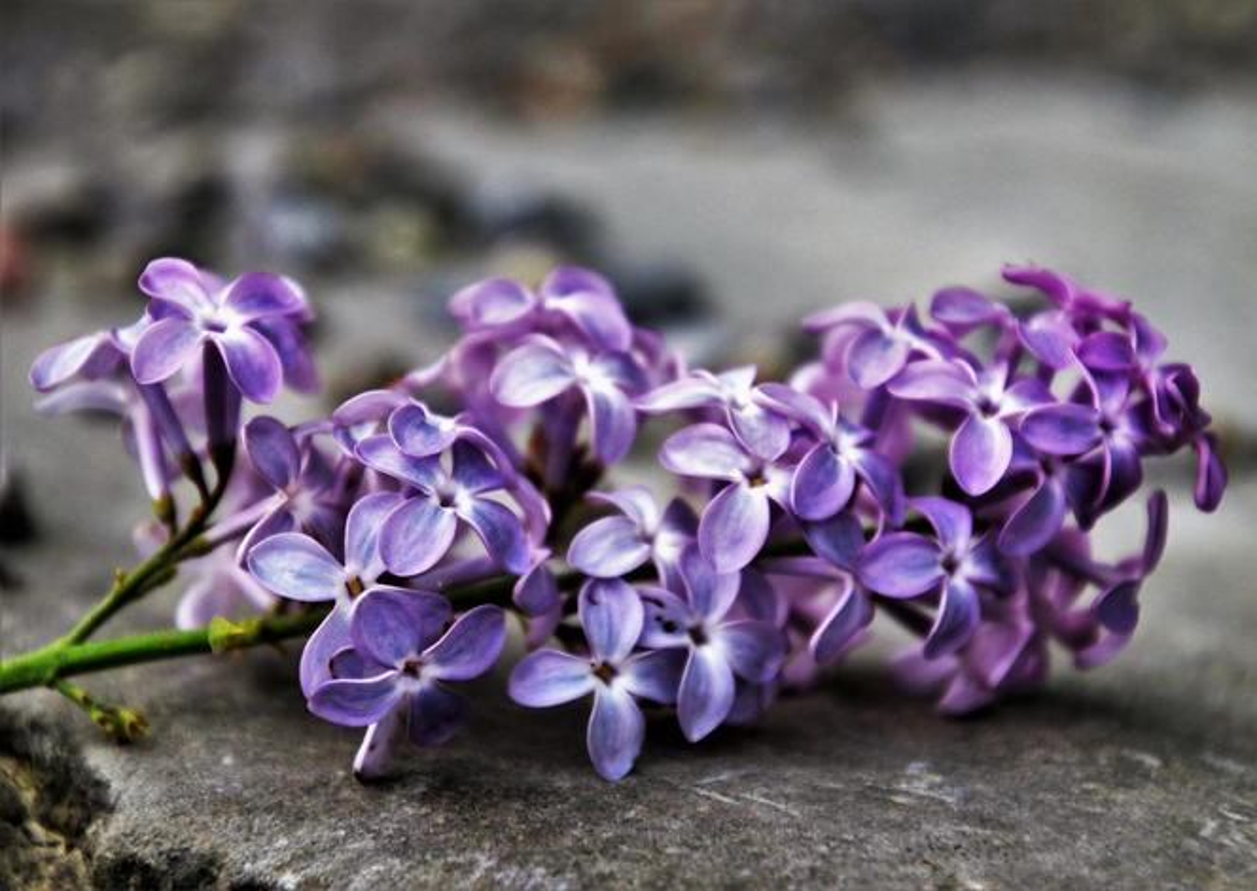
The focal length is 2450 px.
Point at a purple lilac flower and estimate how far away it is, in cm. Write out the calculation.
Pixel: (604, 676)
Edge pixels: (602, 579), (606, 778)
Span in pixels = √((606 − 602)² + (778 − 579)²) = 199 px
Real span ≈ 1.9 cm
Depth = focal length × real span / span in pixels = 2450 × 1.9 / 199 = 23.4 cm
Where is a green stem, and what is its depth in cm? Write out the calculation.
Pixel: (144, 572)
Edge pixels: (53, 644), (224, 487)
Span in pixels = √((224 − 53)² + (644 − 487)²) = 232 px
Real span ≈ 2.3 cm
Depth = focal length × real span / span in pixels = 2450 × 2.3 / 232 = 24.3 cm
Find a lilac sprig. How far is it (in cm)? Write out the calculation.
Pixel: (635, 562)
Edge pixels: (57, 411), (1221, 496)
Span in pixels = √((1221 − 57)² + (496 − 411)²) = 1167 px
Real span ≈ 11.5 cm
Depth = focal length × real span / span in pixels = 2450 × 11.5 / 1167 = 24.1 cm
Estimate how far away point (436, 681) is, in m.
0.23
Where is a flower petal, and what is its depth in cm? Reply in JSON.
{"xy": [396, 623], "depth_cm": 22.7}
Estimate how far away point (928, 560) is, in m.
0.24
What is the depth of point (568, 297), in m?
0.26
